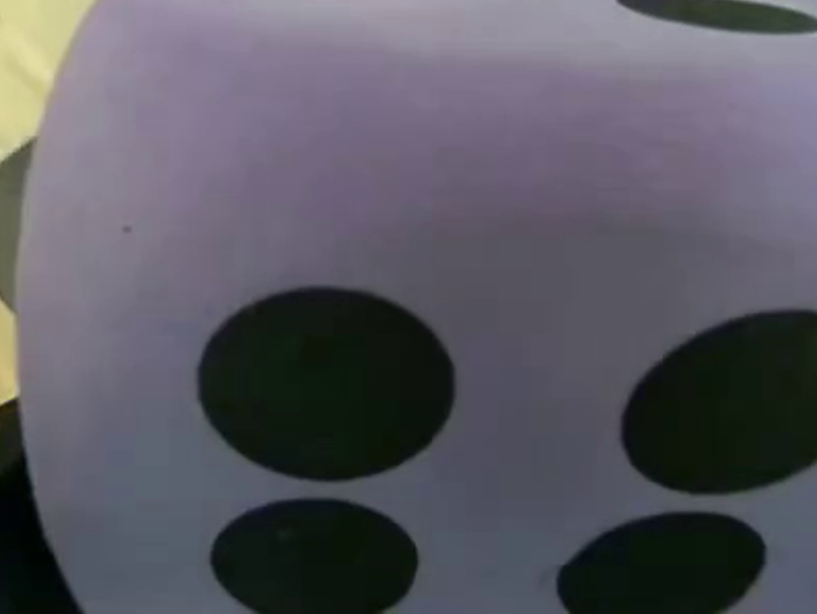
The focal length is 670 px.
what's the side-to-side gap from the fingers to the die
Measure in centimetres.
right by 0.1 centimetres
